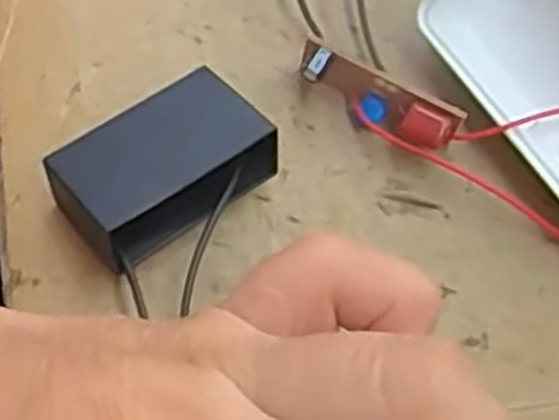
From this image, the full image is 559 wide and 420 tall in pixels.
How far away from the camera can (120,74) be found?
238 mm

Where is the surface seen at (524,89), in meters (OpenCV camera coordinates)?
(0.068, -0.034, 0.255)

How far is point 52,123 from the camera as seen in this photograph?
9.01 inches

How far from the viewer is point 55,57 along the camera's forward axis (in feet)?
0.78

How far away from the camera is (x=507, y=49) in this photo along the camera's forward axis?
0.25m

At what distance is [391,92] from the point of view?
234 millimetres

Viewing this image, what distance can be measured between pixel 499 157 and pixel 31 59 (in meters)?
0.13

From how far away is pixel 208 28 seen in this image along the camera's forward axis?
0.814 ft

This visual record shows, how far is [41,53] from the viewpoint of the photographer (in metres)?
0.24

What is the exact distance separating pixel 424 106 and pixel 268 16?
54 mm

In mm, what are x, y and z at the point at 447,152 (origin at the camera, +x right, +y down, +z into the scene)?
(44, -15, 238)

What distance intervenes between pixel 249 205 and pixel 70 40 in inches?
2.69

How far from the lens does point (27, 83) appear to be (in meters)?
0.23

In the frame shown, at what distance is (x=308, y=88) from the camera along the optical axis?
24.2 cm

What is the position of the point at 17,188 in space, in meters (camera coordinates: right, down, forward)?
(-0.066, -0.005, 0.219)
